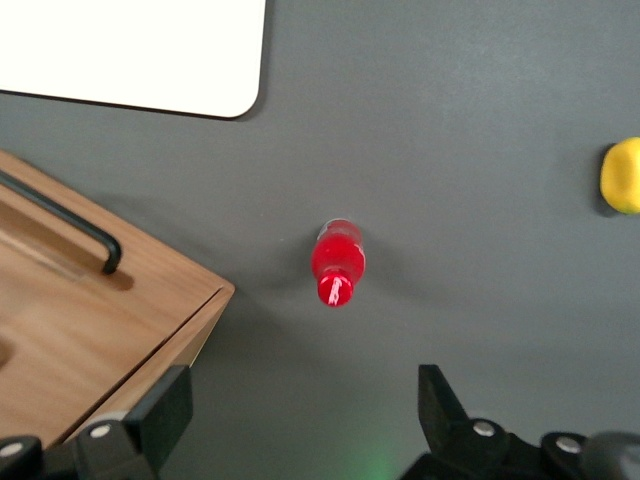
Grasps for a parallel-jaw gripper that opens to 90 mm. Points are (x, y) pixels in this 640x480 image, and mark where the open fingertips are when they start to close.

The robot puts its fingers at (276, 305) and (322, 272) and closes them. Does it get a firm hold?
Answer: No

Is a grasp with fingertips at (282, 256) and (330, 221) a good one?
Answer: No

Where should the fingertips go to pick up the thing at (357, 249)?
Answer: [[303, 267], [368, 277]]

